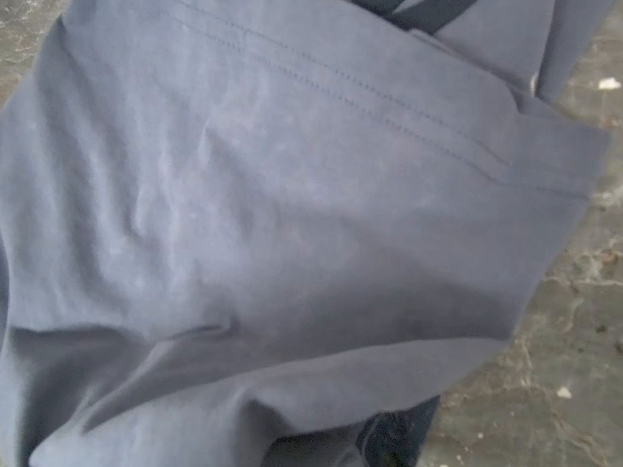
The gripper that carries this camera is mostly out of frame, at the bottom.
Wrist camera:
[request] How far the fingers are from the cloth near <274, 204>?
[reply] About 9.1 cm
